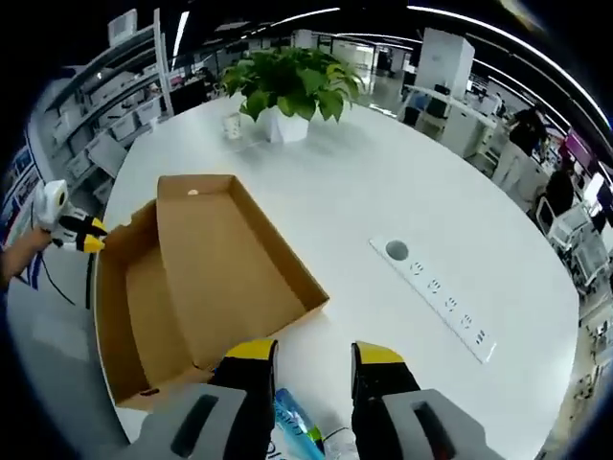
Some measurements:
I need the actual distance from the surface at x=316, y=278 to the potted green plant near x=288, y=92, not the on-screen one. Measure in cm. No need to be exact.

42 cm

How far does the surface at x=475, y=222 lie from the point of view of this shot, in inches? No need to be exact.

15 in

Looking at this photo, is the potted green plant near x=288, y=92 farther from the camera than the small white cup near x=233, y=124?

No

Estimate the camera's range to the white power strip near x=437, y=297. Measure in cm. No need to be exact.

27 cm

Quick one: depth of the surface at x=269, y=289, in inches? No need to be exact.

10 in

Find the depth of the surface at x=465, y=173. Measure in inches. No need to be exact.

20 in

